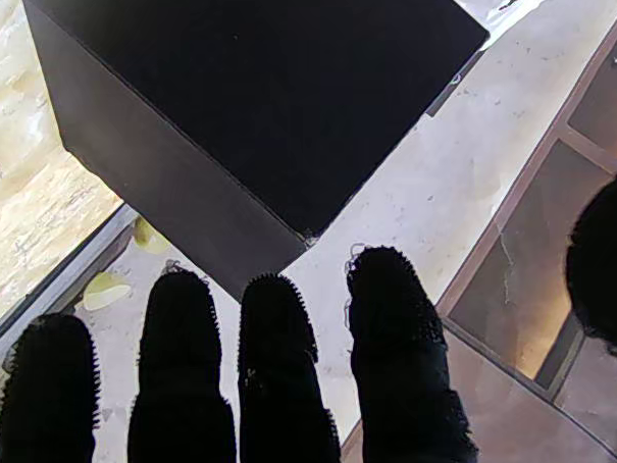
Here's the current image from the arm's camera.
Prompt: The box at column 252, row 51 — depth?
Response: about 22.4 cm

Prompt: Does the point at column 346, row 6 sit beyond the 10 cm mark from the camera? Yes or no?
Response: yes

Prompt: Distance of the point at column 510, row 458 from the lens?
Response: about 53.7 cm

